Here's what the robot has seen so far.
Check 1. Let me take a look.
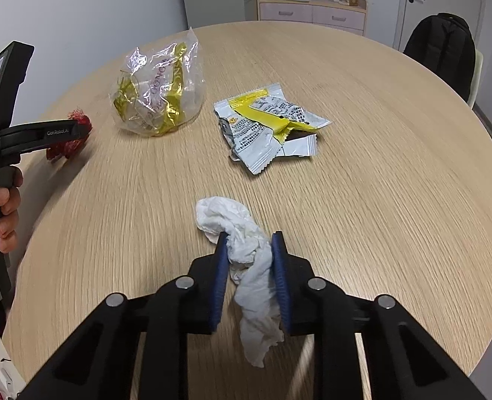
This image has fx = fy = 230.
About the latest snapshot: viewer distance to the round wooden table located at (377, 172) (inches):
6.0
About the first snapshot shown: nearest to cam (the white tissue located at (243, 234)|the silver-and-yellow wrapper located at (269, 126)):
white tissue
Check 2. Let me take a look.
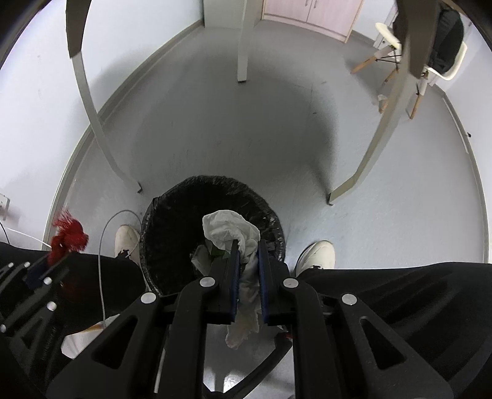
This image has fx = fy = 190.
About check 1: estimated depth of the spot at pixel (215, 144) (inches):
7.5
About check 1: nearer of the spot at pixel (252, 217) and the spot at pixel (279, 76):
spot at pixel (252, 217)
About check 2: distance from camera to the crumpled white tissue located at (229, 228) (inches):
4.7
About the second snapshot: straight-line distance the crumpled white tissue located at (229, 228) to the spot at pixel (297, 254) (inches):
17.8
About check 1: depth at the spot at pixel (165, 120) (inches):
7.8
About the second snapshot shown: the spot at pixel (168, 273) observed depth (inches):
13.2
